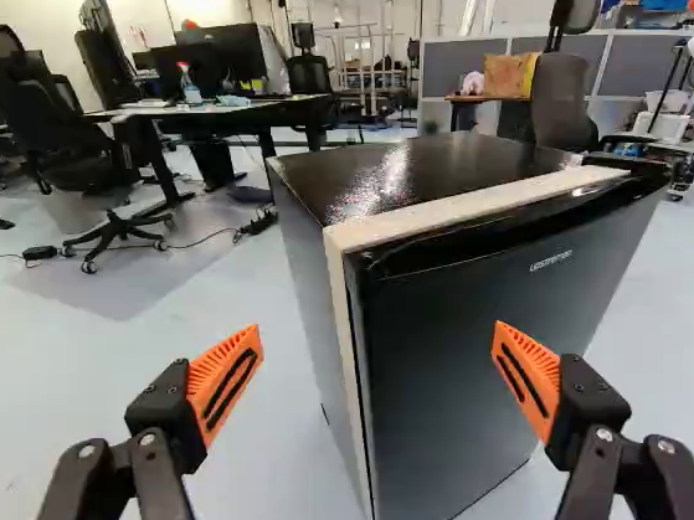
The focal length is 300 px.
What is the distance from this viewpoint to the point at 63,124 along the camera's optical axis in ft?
4.83

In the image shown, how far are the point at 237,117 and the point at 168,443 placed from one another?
192.0 centimetres

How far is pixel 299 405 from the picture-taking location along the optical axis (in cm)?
97.0

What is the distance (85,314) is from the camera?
59.93 inches

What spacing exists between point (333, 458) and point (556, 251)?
808 mm

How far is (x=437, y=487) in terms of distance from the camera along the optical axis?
51.4 centimetres

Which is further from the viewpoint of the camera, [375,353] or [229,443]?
[229,443]

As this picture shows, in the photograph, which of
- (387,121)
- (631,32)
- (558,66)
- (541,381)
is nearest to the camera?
(541,381)

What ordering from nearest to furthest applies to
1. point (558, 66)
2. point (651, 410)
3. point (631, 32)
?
point (651, 410) → point (558, 66) → point (631, 32)

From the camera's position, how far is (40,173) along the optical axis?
155.4 cm

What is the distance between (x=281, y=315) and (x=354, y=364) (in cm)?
108.6

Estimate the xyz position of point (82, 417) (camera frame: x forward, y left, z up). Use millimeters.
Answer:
(1029, 864, -519)

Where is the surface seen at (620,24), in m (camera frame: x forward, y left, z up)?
(2.415, -2.473, 2.153)

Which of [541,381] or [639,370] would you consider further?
[639,370]

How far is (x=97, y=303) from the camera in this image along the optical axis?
1.59 meters

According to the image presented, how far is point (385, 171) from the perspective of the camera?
42.0 centimetres

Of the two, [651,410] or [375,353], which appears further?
[651,410]

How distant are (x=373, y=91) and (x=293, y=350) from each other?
5.31 metres

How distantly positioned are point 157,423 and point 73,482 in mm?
26

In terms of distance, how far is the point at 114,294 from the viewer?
1643 mm

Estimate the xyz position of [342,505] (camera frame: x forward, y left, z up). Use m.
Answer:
(0.720, 0.012, -0.609)

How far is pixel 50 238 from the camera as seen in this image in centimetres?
237.4

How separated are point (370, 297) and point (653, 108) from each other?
3.30 meters
